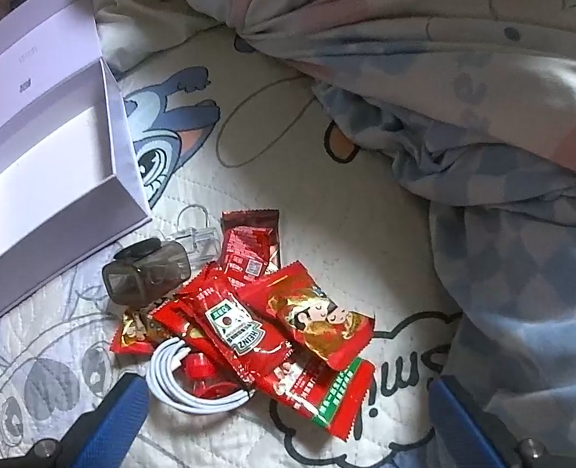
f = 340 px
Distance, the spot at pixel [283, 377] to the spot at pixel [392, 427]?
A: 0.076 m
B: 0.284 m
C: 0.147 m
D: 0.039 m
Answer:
A
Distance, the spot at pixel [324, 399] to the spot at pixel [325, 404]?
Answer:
0.003 m
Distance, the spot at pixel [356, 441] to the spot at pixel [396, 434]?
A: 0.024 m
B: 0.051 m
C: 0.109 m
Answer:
A
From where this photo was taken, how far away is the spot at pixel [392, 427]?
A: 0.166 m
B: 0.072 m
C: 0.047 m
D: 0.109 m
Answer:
A
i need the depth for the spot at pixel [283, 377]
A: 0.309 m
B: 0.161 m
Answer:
B
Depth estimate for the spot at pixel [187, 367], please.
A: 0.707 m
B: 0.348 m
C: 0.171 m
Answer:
C
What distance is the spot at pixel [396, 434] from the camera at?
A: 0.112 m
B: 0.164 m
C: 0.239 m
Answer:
B
